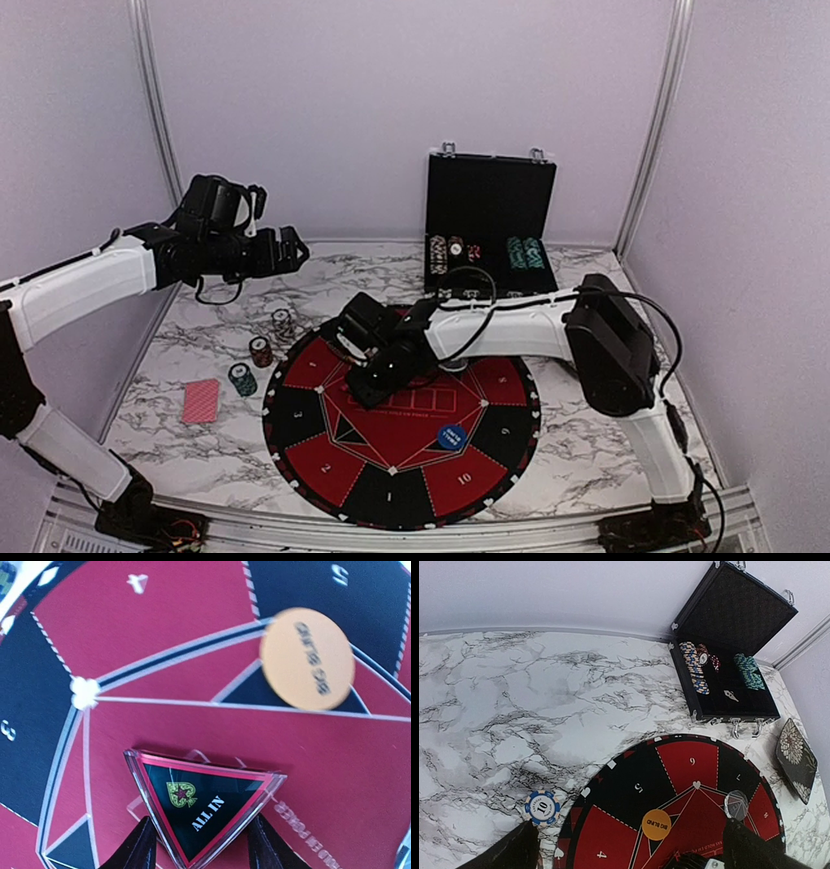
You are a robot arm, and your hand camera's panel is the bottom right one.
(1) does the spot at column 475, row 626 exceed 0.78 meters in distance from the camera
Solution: no
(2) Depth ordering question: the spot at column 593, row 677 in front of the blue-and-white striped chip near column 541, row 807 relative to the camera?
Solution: no
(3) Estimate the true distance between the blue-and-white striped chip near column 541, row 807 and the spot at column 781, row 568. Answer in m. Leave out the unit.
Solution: 0.635
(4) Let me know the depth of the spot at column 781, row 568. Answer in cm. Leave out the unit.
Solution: 33.7
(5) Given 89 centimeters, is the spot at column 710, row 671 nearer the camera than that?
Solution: yes
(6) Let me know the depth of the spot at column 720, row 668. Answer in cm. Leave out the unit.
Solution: 51.2
